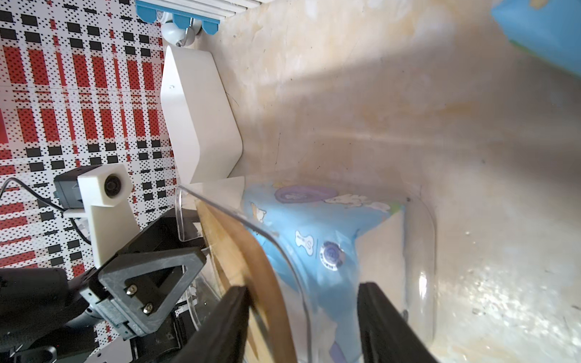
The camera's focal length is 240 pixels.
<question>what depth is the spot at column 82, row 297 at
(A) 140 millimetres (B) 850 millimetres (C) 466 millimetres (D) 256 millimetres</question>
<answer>(D)</answer>
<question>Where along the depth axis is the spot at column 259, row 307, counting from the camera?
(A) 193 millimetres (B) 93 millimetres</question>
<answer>(B)</answer>
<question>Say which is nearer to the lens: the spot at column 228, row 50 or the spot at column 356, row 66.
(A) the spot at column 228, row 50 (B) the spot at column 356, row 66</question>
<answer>(B)</answer>
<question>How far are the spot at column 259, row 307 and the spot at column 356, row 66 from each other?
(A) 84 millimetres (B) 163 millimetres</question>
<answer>(B)</answer>
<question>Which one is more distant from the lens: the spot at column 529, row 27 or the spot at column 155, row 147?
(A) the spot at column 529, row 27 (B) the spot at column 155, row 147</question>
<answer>(B)</answer>
